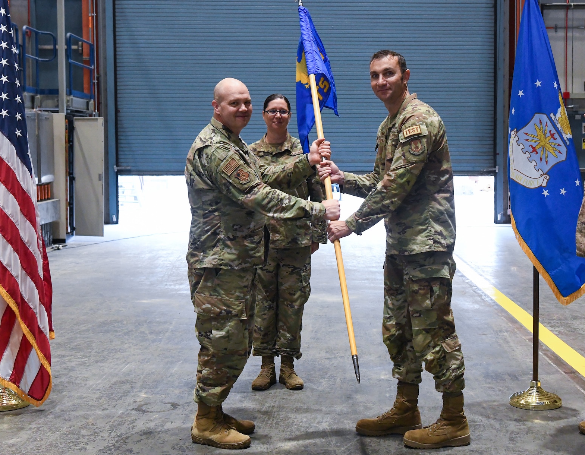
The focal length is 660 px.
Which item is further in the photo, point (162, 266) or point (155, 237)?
point (155, 237)

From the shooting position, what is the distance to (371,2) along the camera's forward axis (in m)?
13.4

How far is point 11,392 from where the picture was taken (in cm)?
414

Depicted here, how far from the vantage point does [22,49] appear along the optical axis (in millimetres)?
11317

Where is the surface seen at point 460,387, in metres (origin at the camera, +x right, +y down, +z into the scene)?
(0.87, 0.83, 3.39)

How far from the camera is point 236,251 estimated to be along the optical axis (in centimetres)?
343

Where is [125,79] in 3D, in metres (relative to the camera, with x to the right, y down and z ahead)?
(-3.47, -3.08, 13.65)

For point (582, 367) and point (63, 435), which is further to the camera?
point (582, 367)

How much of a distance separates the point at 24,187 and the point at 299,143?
1871mm

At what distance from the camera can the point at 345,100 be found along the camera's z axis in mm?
13508

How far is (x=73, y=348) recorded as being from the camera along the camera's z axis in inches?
208

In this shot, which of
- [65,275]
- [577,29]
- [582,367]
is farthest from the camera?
[577,29]

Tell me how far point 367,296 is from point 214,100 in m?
4.08

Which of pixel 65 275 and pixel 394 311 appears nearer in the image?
pixel 394 311

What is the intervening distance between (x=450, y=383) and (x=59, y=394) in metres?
2.50

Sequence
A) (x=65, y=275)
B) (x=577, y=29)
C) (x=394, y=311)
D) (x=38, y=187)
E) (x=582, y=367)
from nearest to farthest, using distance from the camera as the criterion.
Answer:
(x=394, y=311) < (x=582, y=367) < (x=65, y=275) < (x=38, y=187) < (x=577, y=29)

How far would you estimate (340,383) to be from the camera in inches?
174

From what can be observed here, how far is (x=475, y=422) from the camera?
146 inches

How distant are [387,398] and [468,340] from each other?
1.57 meters

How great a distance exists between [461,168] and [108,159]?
7.37 meters

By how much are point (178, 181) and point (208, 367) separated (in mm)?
16245

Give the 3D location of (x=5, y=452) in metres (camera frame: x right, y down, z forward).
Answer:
(-1.46, 1.14, 3.42)

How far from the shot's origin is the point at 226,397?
12.3 ft
